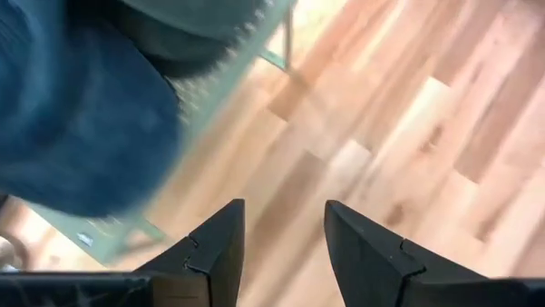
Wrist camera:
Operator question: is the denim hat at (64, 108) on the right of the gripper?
no
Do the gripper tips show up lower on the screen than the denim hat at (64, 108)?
yes
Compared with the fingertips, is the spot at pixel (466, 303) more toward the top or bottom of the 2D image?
bottom
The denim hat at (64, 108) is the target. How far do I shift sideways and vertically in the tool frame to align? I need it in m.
left 0.148 metres, then up 0.023 metres
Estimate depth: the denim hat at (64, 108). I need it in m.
0.208 metres
